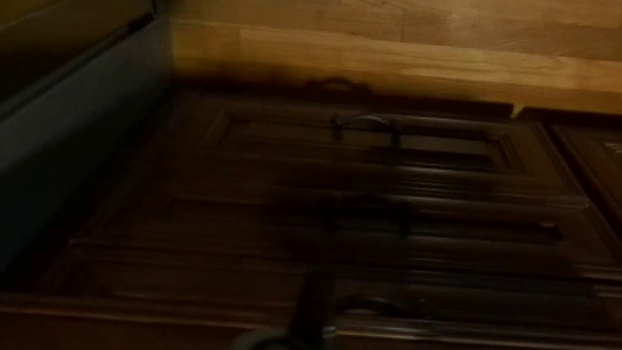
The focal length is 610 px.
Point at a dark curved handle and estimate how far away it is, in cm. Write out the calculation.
Pixel: (365, 204)
Edges: (323, 210), (412, 217)
Size in pixels = √((412 − 323)² + (217 − 210)²) = 89 px
Physical size ≈ 9.0 cm
Depth = focal length × physical size / size in pixels = 610 × 9.0 / 89 = 61.7 cm
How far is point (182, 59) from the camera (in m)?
0.954
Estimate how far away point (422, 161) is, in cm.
74.2
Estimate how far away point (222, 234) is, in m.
0.552
